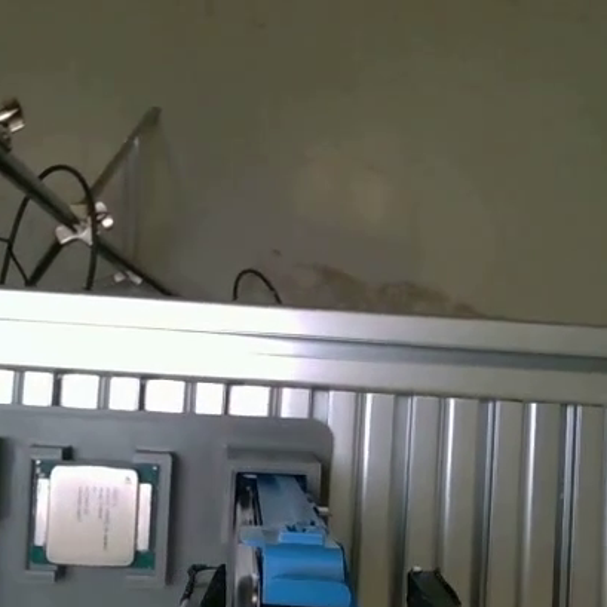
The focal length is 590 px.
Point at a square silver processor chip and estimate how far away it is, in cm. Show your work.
Position in the image: (92, 497)
Opposite edges: (84, 564), (89, 464)
Size in pixels = √((89 − 84)² + (564 − 464)²) = 100 px
Actual size ≈ 4.2 cm
Distance = focal length × actual size / size in pixels = 590 × 4.2 / 100 = 24.8 cm
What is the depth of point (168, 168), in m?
1.14
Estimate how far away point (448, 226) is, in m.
1.16
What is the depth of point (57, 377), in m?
0.27
